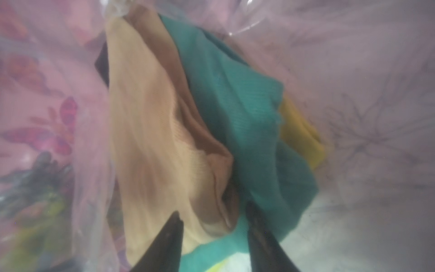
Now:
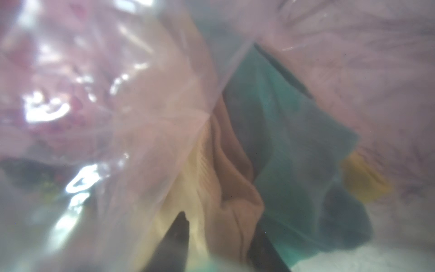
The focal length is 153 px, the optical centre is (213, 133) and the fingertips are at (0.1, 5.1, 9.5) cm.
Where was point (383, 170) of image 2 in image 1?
[334, 135]
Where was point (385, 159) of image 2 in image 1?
[334, 124]
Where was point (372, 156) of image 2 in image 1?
[324, 123]
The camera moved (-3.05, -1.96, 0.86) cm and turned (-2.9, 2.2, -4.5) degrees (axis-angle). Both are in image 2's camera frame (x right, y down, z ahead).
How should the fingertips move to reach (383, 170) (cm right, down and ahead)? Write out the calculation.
Same point in image 1: (334, 135)
Lens distortion: small
With the camera's turn undone = (334, 135) rotated by (2.9, -2.2, 4.5) degrees = (324, 136)
Parallax in x = 324 − 383 = -59 px
Pixels from centre = 324 − 213 = 111 px
Depth = (focal length × move right − pixels from centre × move ahead) / parallax = (153 × (-3.05) − 111 × 0.86) / (-59) = (-466.65 − 95.46) / (-59) = -562.11 / (-59) = 9.5 cm
Right of the camera ≈ 10.7 cm
Down from the camera ≈ 2.2 cm
From the fingertips = (right, down, depth) − fingertips = (10.7, 2.2, 9.5) − (0.1, 5.1, 9.5) = (10.6, -2.9, 0.0) cm
Between the fingers? no
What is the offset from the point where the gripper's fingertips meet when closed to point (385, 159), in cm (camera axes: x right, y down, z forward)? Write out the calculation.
Same point in image 1: (334, 124)
Lens distortion: small
With the camera's turn undone = (334, 124) rotated by (2.9, -2.2, 4.5) degrees = (326, 126)
Parallax in x = 326 − 385 = -59 px
Pixels from centre = 326 − 213 = 113 px
Depth = (focal length × move right − pixels from centre × move ahead) / parallax = (153 × (-3.05) − 113 × 0.86) / (-59) = (-466.65 − 97.18) / (-59) = -563.83 / (-59) = 9.6 cm
Right of the camera = (x − centre x) × depth / focal length = (385 − 213) × 9.6 / 153 = 10.8 cm
Down from the camera = (y − centre y) × depth / focal length = (159 − 133) × 9.6 / 153 = 1.6 cm
From the fingertips = (right, down, depth) − fingertips = (10.8, 1.6, 9.6) − (0.1, 5.1, 9.5) = (10.7, -3.5, 0.1) cm
Between the fingers? no
